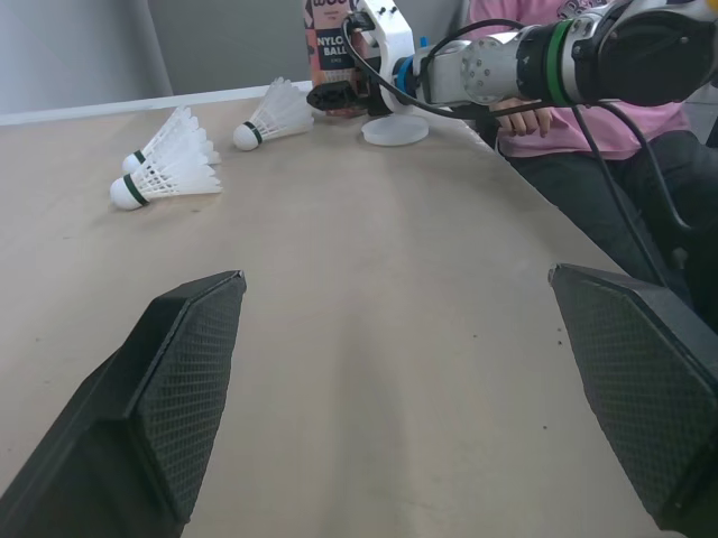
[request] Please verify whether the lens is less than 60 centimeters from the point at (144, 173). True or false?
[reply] true
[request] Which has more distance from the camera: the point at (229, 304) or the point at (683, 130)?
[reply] point at (683, 130)
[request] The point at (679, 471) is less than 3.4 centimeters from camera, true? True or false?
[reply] false
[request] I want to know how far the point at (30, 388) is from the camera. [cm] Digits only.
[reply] 20.6
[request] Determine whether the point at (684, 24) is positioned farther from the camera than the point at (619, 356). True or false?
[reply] true
